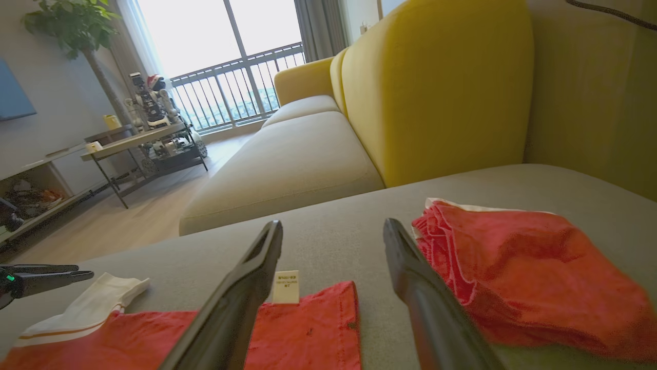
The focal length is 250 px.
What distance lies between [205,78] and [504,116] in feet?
13.611

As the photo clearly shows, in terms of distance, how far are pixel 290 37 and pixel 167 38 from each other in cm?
171.2

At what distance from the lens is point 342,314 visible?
22.3cm

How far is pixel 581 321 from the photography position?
0.151 meters

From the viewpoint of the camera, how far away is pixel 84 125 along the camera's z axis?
8.430 ft

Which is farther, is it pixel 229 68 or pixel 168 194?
pixel 229 68

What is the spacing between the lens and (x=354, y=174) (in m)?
0.659

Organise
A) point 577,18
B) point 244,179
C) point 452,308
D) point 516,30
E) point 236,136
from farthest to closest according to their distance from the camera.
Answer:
1. point 236,136
2. point 244,179
3. point 516,30
4. point 577,18
5. point 452,308

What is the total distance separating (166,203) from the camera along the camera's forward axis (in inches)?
73.62

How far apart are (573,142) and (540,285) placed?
442 mm

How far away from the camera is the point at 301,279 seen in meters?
0.285

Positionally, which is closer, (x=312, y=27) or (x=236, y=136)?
(x=312, y=27)

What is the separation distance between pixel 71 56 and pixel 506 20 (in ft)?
12.714

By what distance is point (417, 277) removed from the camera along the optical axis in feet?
0.261

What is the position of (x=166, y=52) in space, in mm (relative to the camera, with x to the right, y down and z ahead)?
(-2303, -2170, 3490)

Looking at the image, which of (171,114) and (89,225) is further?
(171,114)

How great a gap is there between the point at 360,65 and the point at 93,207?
267.5 centimetres

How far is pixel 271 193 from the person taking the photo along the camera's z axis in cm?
65.1

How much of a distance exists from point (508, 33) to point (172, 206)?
1986 millimetres

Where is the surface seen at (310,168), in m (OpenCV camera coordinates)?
(-0.052, -0.102, 0.697)

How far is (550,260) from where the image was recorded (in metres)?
0.210

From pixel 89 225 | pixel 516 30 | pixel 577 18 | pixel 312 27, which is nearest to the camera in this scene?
pixel 577 18

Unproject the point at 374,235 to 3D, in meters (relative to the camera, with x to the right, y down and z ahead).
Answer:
(0.059, 0.038, 0.327)
